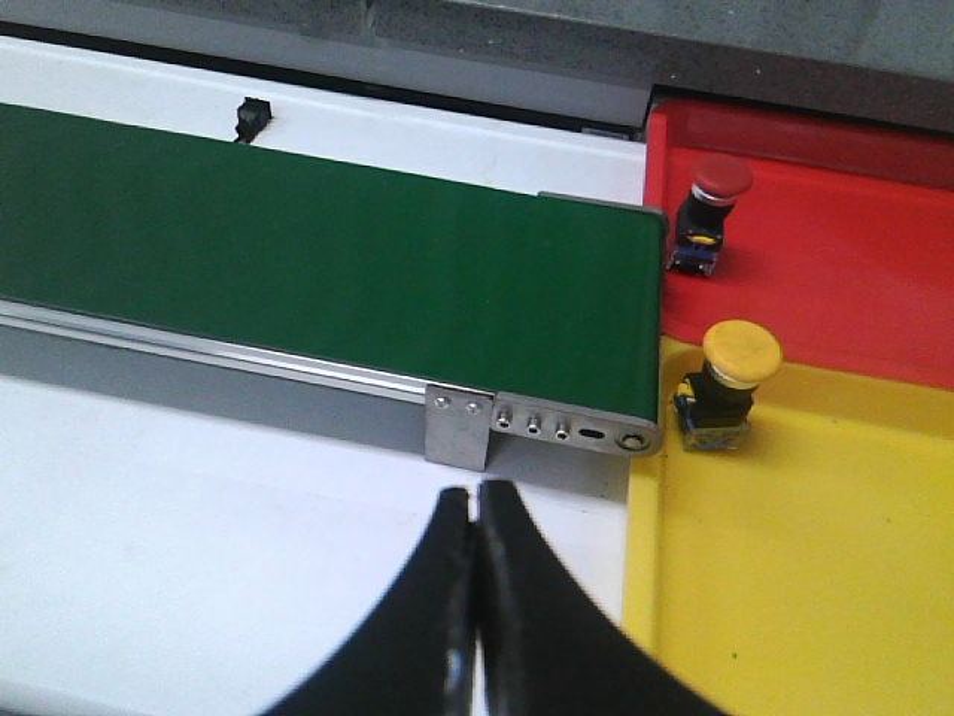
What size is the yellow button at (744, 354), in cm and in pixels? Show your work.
Physical span ≈ 3.5 cm
Opposite edges: (726, 321), (758, 381)
Span in pixels = sqrt((758 - 726)^2 + (381 - 321)^2) = 68 px
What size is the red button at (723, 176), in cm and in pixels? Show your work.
Physical span ≈ 3.5 cm
Opposite edges: (693, 176), (752, 176)
Span in pixels = 752 - 693 = 59 px
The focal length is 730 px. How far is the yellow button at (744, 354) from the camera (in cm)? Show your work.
Distance = focal length * physical span / span in pixels = 730 * 3.5 / 68 = 37.6 cm
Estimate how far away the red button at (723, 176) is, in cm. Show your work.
Distance = focal length * physical span / span in pixels = 730 * 3.5 / 59 = 43.3 cm
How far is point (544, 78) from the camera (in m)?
0.582
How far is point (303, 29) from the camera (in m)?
0.583
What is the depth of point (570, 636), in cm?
7.2
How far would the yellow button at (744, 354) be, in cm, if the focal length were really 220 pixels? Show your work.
Distance = focal length * physical span / span in pixels = 220 * 3.5 / 68 = 11.3 cm
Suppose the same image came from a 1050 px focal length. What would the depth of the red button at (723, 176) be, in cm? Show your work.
Distance = focal length * physical span / span in pixels = 1050 * 3.5 / 59 = 62.3 cm
